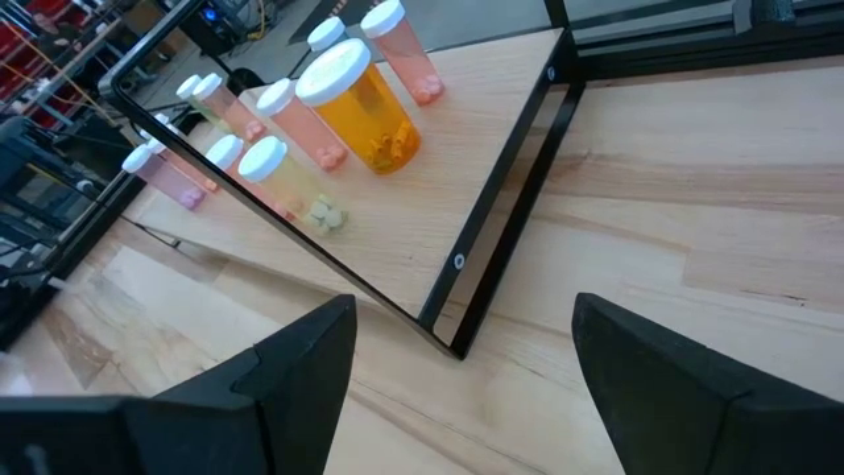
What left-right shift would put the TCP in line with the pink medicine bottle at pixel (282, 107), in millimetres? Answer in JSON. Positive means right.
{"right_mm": -85}
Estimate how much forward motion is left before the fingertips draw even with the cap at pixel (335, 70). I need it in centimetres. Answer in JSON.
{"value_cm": 11.6}
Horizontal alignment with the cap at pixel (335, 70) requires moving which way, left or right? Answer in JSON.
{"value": "left"}
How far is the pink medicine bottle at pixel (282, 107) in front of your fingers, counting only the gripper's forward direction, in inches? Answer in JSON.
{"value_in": 5.9}
